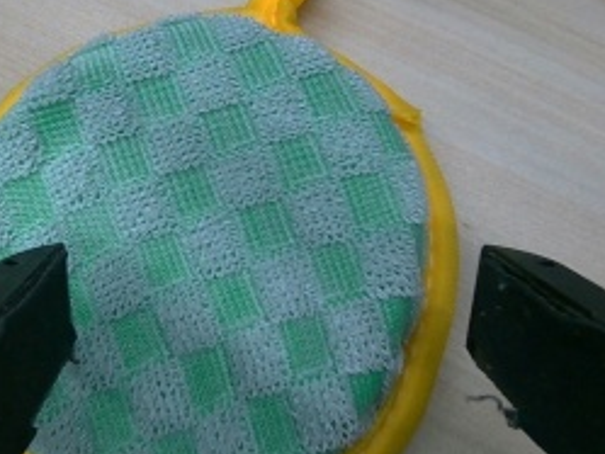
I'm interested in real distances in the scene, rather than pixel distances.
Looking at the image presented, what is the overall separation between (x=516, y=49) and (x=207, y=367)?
0.119 m

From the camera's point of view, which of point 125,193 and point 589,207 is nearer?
point 125,193

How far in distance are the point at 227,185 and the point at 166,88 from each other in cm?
2.5

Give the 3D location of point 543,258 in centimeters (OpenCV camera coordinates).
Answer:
(3.7, 0.5, 8.9)

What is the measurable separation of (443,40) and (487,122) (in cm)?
2.6

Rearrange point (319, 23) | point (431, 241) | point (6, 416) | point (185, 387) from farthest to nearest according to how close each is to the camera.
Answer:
point (319, 23) → point (431, 241) → point (185, 387) → point (6, 416)

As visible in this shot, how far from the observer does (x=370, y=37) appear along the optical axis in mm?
152

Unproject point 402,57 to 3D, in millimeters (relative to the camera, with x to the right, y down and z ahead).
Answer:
(27, -47, 151)

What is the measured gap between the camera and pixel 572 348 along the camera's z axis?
0.243ft

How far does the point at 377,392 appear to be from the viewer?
105 mm

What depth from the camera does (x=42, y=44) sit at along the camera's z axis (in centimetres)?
14.6

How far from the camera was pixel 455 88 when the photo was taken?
0.491 ft

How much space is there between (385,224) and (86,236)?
0.199 feet

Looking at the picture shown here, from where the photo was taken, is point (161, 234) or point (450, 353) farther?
point (450, 353)

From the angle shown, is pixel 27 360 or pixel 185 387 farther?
pixel 185 387

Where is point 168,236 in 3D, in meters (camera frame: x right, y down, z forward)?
(-0.027, 0.002, 0.104)

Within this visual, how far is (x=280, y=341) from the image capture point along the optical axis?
102 millimetres

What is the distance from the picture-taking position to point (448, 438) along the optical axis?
0.127m

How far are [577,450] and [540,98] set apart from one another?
4.03 inches

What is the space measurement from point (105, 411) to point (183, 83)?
69mm

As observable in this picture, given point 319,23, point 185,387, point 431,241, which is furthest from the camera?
point 319,23

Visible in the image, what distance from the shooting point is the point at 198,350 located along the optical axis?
101 millimetres

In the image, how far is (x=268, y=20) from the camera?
0.137 m
